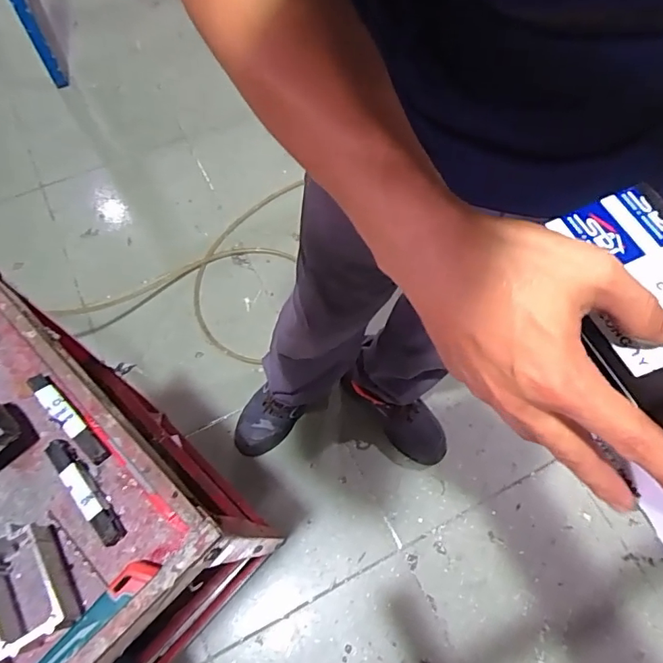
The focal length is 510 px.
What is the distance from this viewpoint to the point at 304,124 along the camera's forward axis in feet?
0.87

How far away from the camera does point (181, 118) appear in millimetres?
1475

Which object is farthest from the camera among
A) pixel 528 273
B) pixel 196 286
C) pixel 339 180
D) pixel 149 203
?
pixel 149 203

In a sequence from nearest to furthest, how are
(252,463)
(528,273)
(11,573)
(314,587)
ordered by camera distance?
(528,273) → (11,573) → (314,587) → (252,463)

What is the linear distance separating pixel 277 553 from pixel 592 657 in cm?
60.0

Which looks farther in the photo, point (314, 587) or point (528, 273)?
point (314, 587)

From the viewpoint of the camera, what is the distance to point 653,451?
0.23m

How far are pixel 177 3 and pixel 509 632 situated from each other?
75.98 inches

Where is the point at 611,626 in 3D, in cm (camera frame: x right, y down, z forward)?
(51.8, 54.6, 95.1)

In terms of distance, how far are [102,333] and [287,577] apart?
65.3cm

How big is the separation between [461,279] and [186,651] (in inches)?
37.98

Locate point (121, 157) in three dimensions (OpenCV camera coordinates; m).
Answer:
(-0.577, -0.477, 1.409)

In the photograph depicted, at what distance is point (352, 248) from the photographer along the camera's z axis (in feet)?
1.68

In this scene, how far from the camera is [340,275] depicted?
0.53m

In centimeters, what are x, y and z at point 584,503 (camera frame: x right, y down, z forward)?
(51.4, 34.9, 104.3)

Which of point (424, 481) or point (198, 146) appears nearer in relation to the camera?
point (424, 481)

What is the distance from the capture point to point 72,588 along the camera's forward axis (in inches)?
15.41

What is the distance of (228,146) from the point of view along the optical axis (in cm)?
143.8

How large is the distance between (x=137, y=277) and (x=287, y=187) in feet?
1.47

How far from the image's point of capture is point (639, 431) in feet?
0.74

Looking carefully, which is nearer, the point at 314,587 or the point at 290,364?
the point at 290,364

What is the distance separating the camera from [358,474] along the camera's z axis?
41.50 inches

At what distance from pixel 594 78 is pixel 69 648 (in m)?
0.51
